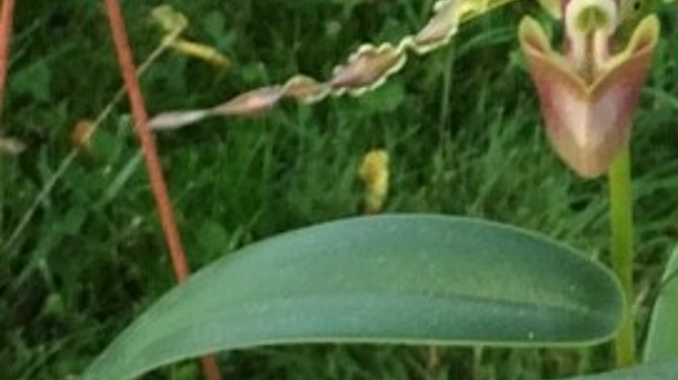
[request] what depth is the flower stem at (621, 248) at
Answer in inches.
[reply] 26.9 in
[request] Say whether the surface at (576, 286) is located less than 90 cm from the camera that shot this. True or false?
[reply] True
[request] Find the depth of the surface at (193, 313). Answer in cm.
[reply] 68.6 cm
